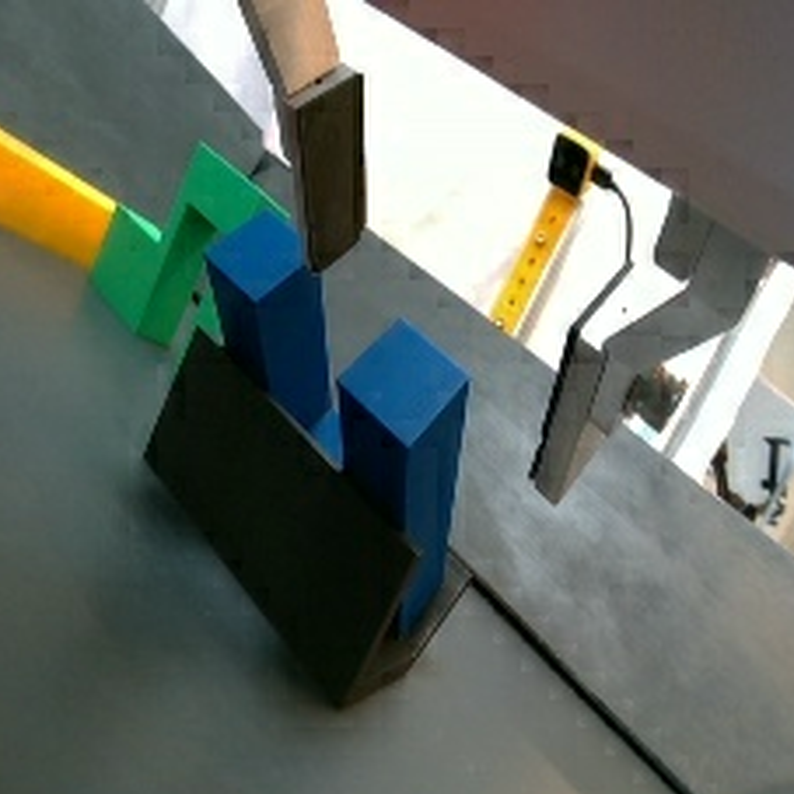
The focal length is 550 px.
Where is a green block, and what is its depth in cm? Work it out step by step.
Location: (148, 274)
Opposite edges: (114, 307), (237, 173)
Apparent size = √((237 − 114)² + (307 − 173)²) = 182 px
True size ≈ 11.0 cm
Distance from the camera = focal length × true size ÷ apparent size = 550 × 11.0 ÷ 182 = 33.2 cm
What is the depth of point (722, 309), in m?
0.09
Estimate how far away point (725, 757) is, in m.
0.35
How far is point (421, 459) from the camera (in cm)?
16.9
